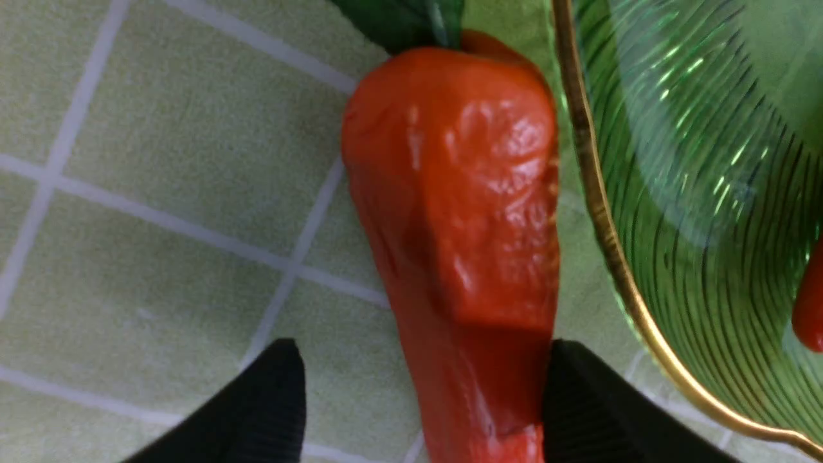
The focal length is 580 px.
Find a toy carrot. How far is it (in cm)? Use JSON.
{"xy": [456, 192], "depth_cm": 9.2}
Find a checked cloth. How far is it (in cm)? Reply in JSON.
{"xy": [161, 161], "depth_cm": 11.2}
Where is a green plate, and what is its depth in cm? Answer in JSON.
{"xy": [598, 206], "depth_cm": 10.3}
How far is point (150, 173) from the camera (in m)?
0.11
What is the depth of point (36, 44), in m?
0.10
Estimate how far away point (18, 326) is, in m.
0.11
